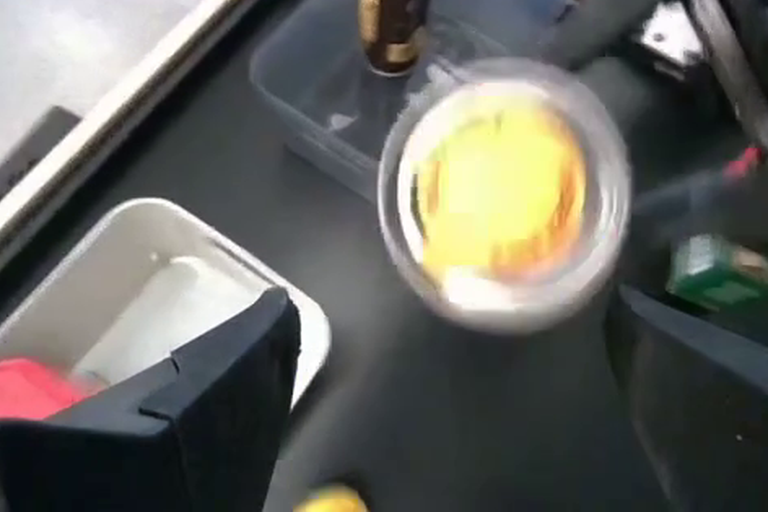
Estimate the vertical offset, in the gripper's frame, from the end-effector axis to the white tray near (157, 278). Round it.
down 0.10m
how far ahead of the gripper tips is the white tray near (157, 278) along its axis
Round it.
0.22m
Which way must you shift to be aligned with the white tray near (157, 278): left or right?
left
